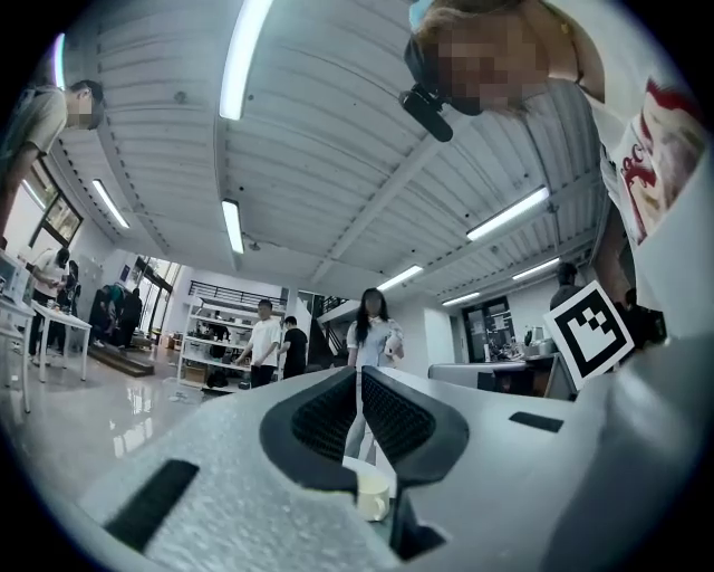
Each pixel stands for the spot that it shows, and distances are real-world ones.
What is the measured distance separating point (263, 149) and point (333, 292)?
12.376ft

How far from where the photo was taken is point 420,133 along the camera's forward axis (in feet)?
4.263

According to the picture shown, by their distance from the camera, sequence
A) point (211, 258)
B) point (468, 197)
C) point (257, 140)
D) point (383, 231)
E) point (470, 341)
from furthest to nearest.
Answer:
point (470, 341), point (211, 258), point (383, 231), point (468, 197), point (257, 140)

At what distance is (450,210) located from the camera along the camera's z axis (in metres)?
2.216

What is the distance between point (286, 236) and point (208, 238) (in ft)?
5.631

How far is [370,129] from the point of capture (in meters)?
1.296

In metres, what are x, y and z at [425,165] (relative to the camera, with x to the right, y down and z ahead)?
(0.787, -1.374, 1.628)

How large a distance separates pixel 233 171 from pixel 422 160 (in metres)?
2.195

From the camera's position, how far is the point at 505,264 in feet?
11.474

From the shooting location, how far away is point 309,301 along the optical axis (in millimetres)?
6471

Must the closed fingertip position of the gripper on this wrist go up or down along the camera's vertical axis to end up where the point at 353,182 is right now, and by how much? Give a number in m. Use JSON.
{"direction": "up", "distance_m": 1.326}

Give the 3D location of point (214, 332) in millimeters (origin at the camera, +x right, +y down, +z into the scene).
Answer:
(-3139, 1045, 2988)

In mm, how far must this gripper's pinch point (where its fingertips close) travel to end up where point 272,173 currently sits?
2363

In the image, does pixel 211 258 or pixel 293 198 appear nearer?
pixel 293 198

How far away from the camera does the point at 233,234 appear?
6.904 feet

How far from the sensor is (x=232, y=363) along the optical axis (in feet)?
9.367

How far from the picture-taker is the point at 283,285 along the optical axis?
4.211 metres

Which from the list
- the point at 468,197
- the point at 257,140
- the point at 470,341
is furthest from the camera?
the point at 470,341

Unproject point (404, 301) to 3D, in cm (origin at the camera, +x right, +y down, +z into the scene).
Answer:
(157.0, 53.8, 548.1)

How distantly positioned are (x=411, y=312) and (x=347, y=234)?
3.582 metres

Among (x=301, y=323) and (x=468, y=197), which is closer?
(x=468, y=197)

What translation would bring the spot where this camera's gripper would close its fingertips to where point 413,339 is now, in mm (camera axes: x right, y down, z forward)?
(1726, 1625, 4831)

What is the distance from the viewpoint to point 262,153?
1443 mm

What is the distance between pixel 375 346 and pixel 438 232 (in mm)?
2338

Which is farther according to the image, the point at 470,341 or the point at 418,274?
the point at 470,341

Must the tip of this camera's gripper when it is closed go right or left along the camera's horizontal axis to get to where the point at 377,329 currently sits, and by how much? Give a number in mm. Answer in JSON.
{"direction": "right", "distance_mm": 163}

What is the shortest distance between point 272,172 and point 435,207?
2220 mm
